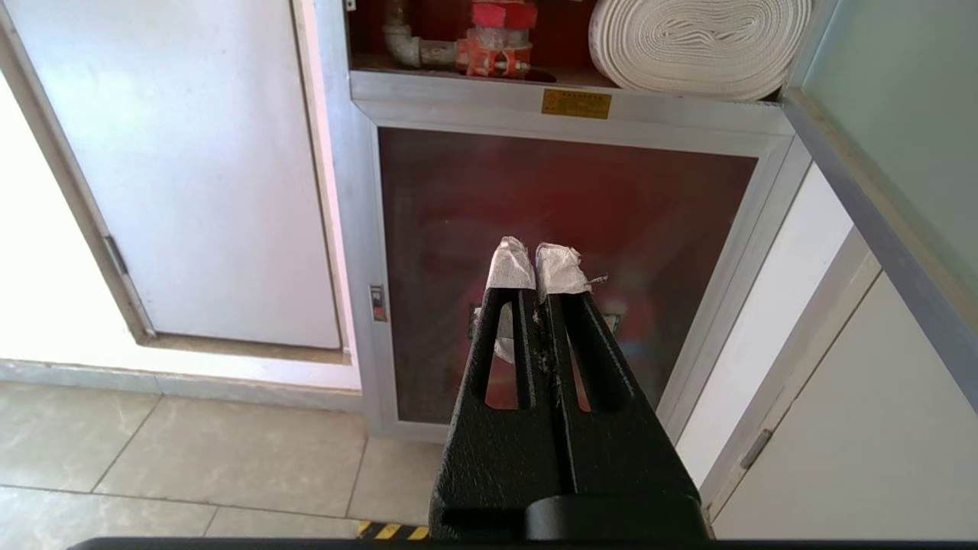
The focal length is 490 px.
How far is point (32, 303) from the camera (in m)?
1.250
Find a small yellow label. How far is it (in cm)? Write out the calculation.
Position in the image: (565, 101)
Endpoints: (542, 100), (609, 106)
Apparent span = sqrt((609 - 542)**2 + (106 - 100)**2) = 67 px
Actual span ~ 9.2 cm
Distance from the camera = focal length * actual span / apparent span = 490 * 9.2 / 67 = 67.3 cm
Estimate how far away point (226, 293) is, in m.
1.222
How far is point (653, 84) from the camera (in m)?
0.674
